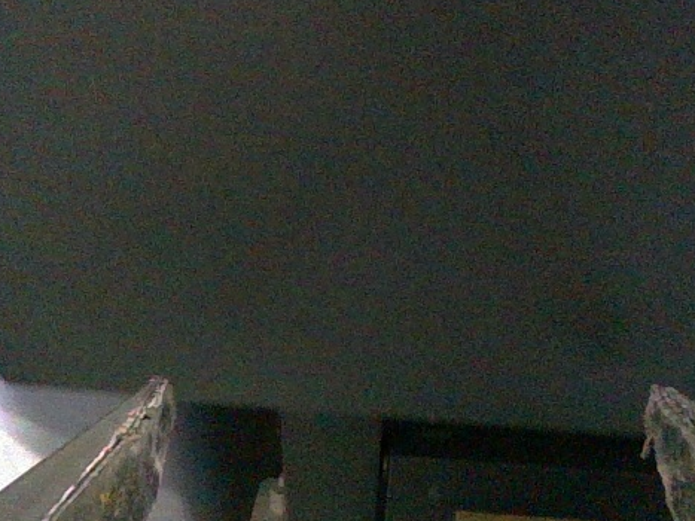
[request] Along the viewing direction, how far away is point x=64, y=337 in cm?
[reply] 27.0
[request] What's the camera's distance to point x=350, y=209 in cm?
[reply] 22.9
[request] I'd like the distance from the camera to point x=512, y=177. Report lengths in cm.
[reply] 21.7
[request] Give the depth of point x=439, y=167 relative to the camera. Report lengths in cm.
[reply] 21.8
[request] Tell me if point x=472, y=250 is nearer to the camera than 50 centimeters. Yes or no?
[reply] yes
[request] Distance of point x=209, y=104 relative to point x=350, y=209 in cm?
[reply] 6.4
